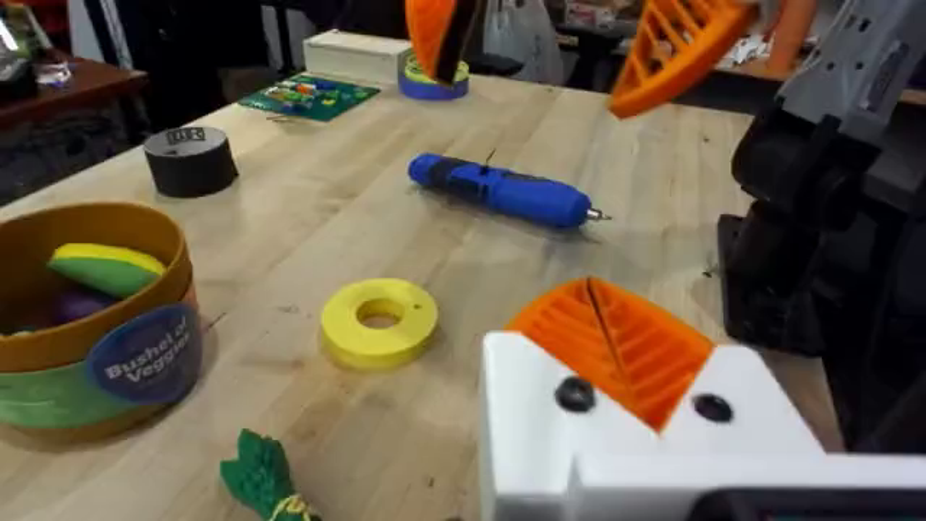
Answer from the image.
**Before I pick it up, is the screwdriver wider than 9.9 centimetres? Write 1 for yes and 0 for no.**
0

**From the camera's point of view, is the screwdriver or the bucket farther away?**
the screwdriver

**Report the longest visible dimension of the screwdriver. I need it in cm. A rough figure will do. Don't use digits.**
twenty-three centimetres

